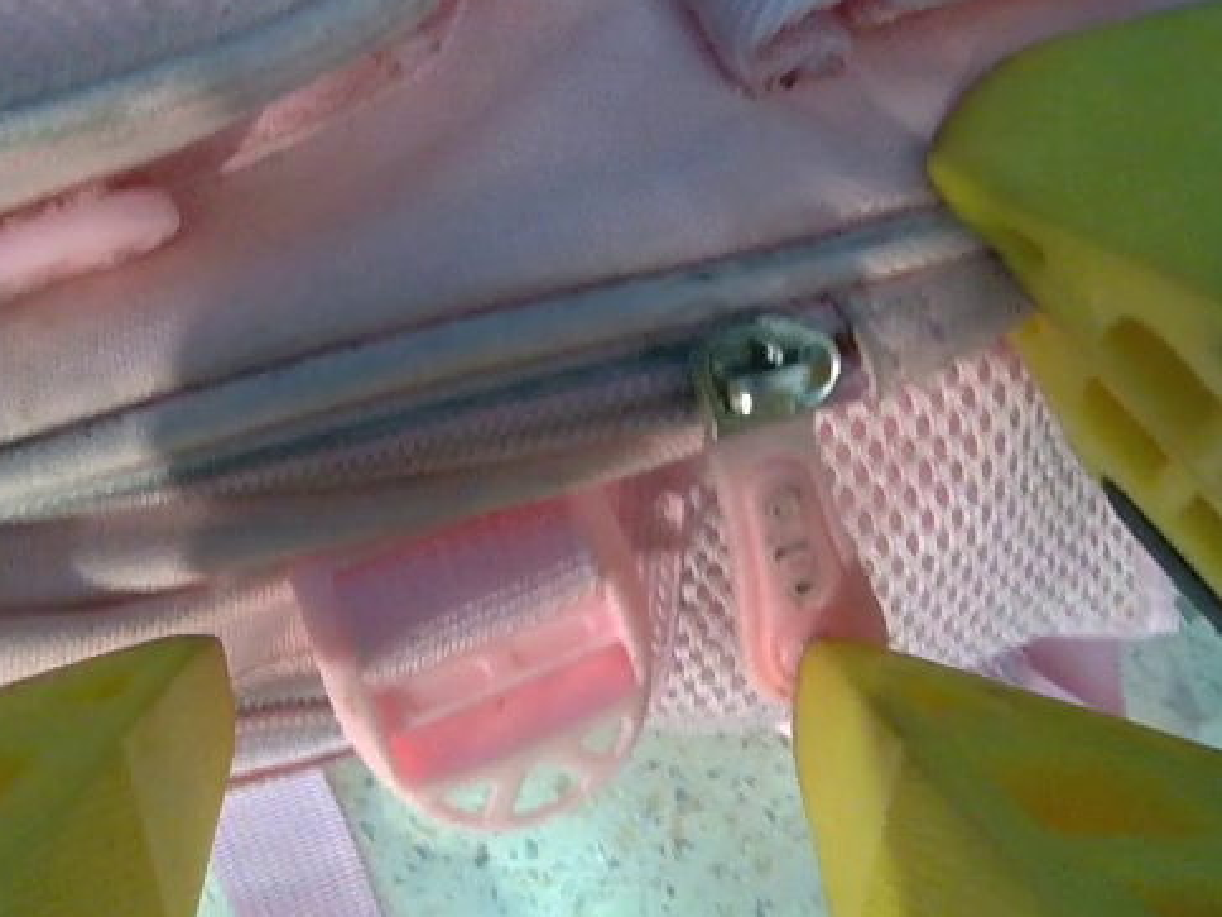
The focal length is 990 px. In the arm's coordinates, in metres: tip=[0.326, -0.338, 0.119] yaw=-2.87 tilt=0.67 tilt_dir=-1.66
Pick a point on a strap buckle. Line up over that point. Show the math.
Strap buckle: pixel (473, 668)
Spot straight below the gripper: (494, 680)
Offset right in the image ≈ -0.002 m
Offset up in the image ≈ 0.001 m
Image right, in the arm's axes = (cos(yaw), sin(yaw)) = (cos(-2.87), sin(-2.87)) = (-0.963, -0.268)
Image up, in the arm's axes = (-sin(yaw), cos(yaw)) = (0.268, -0.963)
Move = offset right · image right + offset up · image up = -0.002 · (-0.963, -0.268) + 0.001 · (0.268, -0.963) = (0.002, 0.000) m
Target = tip + move = (0.326, -0.338) + (0.002, 0.000) = (0.328, -0.338) m
Distance to move = √(0.002² + 0.000²) = 0.002 m
Already lined up (within 0.02 m)? 0.002 < 0.02, so yes
